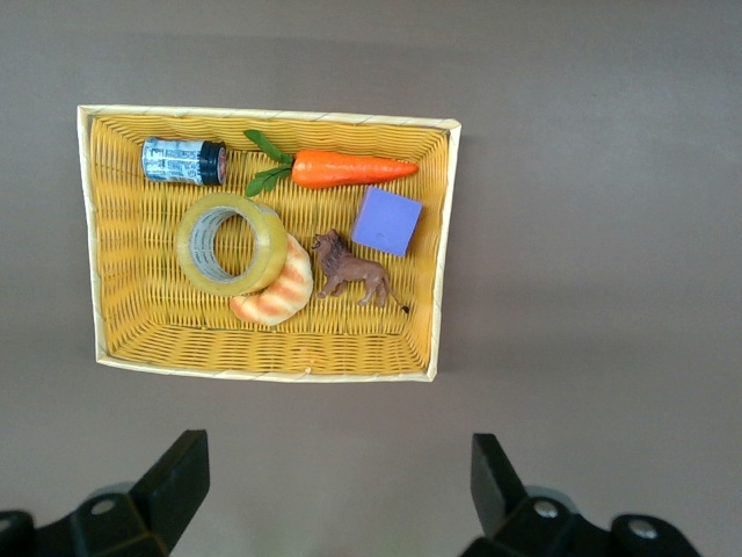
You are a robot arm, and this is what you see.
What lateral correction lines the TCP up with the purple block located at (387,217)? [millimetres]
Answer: Maybe 29 mm right.
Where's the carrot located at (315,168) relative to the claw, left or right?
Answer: For the carrot located at (315,168), it's left.
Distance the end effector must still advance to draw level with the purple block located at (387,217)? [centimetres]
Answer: That'd be 33.1 cm.
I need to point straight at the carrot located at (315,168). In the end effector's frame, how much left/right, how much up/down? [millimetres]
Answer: It's 50 mm left and 143 mm up in the gripper's frame.
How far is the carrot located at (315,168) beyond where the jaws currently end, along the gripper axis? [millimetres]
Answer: That'd be 352 mm.
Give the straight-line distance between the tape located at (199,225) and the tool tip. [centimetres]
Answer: Close to 39.5 cm.
